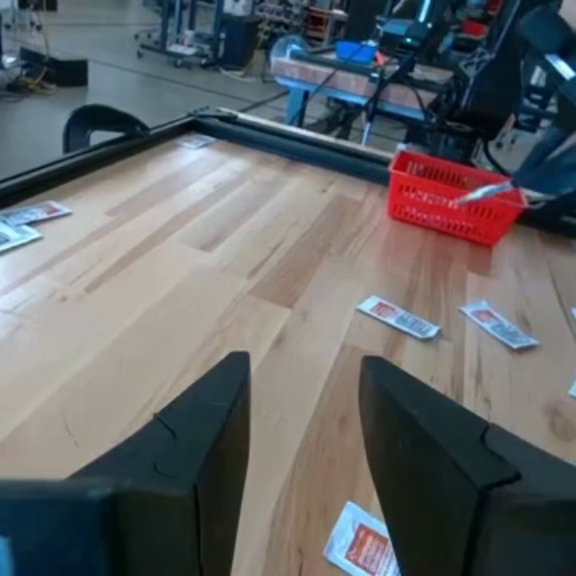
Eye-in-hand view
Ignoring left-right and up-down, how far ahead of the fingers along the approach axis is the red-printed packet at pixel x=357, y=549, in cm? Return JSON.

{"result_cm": 8.8}

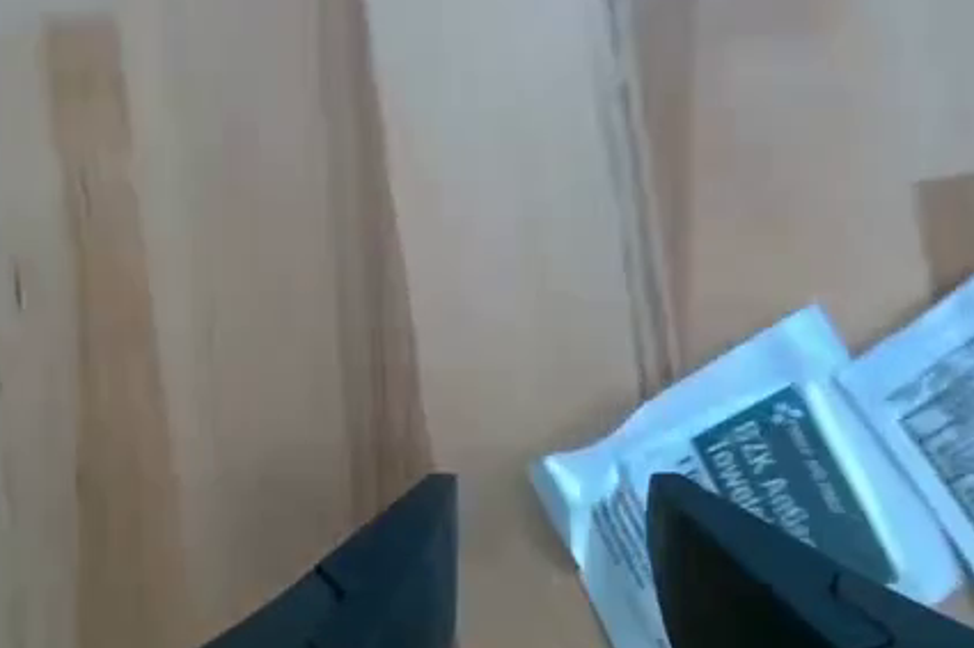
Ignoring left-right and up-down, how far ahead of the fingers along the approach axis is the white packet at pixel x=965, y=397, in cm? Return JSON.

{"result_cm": 2.8}

